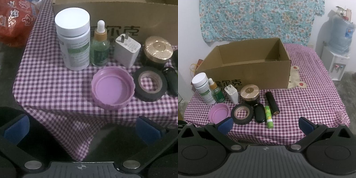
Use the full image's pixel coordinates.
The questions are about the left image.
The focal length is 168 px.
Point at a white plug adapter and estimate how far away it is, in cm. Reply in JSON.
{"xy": [127, 50], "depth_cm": 26.5}
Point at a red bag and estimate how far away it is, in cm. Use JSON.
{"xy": [9, 20], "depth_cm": 70.0}
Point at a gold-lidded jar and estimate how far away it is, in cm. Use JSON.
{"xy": [157, 52], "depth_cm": 26.1}
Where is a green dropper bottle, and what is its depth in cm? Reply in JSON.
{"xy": [100, 47], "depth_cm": 25.8}
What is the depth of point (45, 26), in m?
0.37
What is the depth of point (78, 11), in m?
0.23
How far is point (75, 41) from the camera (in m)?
0.24
